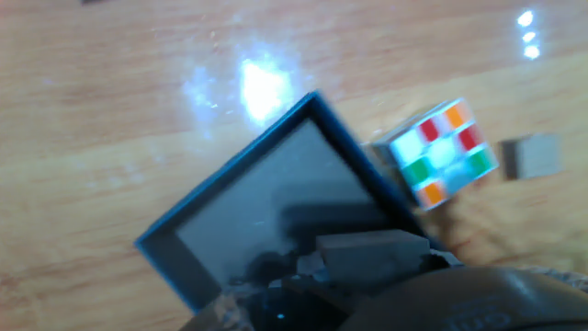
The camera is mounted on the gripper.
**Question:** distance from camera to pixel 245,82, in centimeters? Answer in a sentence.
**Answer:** From the viewpoint of this photo, pixel 245,82 is 32.8cm away.

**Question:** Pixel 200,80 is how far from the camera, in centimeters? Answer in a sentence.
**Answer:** In camera coordinates, pixel 200,80 has a depth of 32.6cm.

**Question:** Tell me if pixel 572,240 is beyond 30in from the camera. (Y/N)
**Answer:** N

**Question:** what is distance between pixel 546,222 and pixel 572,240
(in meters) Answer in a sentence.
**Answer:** The direct distance between pixel 546,222 and pixel 572,240 works out to 0.030m.

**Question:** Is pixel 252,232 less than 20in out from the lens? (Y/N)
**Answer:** Y

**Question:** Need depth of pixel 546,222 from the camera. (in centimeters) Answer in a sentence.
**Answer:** Pixel 546,222 is at a depth of 35.3cm.

